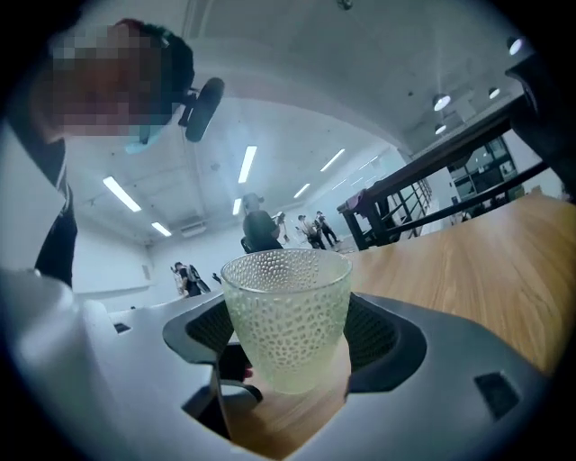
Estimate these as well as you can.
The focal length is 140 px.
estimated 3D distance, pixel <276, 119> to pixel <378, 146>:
3.25 m
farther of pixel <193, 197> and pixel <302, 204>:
Pixel <302, 204>
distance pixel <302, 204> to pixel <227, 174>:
3.39 m
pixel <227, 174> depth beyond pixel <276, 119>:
0.98 m
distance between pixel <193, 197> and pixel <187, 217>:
1.24 m
